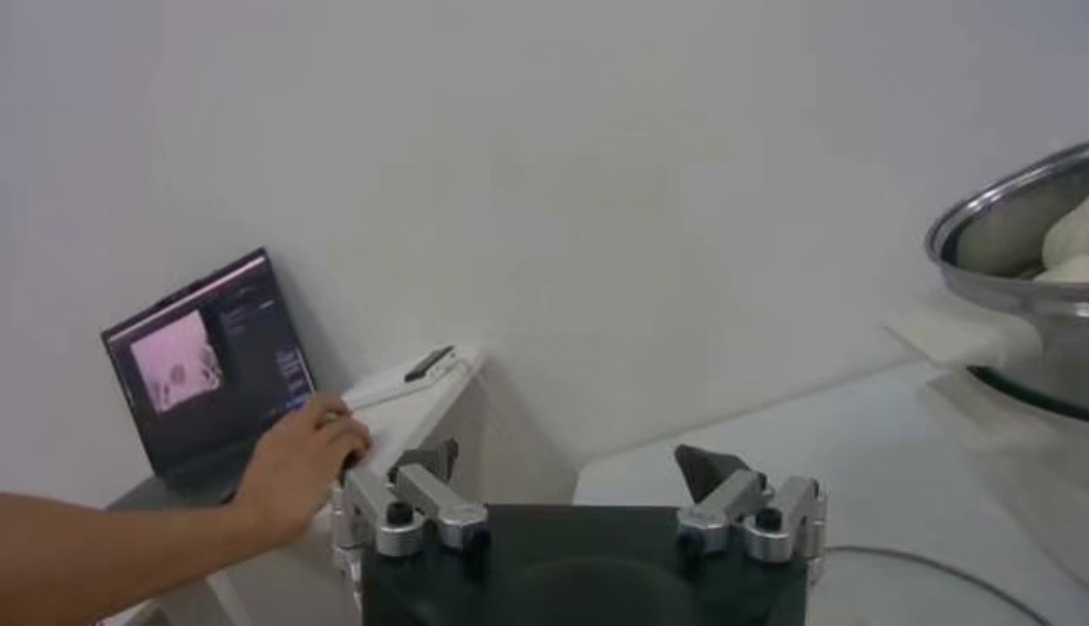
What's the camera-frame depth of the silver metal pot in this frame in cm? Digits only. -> 39.7
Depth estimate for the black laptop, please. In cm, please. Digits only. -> 81.1
